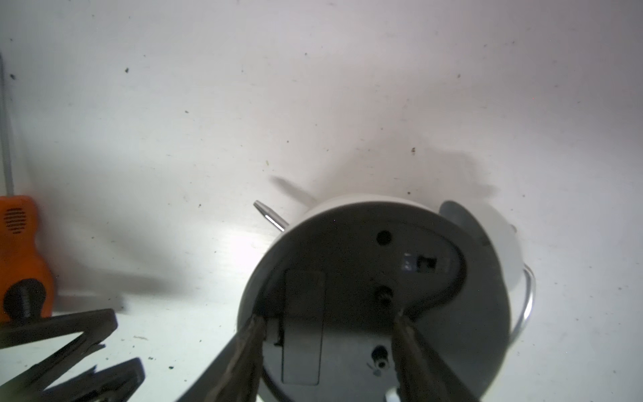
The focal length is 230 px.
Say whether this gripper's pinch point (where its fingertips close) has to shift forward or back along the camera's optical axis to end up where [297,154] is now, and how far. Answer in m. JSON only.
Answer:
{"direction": "forward", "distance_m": 0.032}

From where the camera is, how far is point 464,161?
0.426ft

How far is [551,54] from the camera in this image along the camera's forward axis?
0.117m

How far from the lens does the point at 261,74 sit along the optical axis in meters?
0.118

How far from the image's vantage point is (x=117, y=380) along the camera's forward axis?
0.111 m

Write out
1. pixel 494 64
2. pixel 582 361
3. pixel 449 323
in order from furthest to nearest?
pixel 582 361 > pixel 494 64 > pixel 449 323

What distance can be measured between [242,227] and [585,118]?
0.668ft

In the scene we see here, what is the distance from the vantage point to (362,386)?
9.9cm

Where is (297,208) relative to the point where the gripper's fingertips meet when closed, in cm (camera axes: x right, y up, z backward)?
(-1.5, 4.6, -4.0)

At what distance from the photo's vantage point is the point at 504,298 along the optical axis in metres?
0.088

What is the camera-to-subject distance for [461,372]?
0.311ft

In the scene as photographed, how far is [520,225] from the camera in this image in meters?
0.139

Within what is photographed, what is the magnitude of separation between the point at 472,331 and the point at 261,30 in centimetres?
16.0

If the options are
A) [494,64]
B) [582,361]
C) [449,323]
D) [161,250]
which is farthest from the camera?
[582,361]

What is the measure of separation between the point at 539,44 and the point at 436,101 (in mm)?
57

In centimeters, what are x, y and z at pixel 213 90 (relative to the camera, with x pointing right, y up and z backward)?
(-5.7, 5.4, -11.9)

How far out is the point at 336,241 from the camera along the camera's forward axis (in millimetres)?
84

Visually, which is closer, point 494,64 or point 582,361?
point 494,64

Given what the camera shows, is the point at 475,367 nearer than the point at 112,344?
Yes

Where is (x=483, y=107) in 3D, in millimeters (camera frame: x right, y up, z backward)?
(88, 47, -123)

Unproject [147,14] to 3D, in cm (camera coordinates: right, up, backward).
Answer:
(-8.7, 8.6, -11.1)

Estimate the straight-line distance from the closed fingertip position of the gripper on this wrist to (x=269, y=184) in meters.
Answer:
0.076

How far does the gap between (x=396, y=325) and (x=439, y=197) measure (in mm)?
78

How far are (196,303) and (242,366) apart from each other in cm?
9.9

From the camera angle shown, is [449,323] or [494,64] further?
[494,64]

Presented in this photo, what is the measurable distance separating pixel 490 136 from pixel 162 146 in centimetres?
18.4

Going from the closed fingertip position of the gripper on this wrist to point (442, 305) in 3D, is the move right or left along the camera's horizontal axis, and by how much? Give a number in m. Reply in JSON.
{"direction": "right", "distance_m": 0.047}
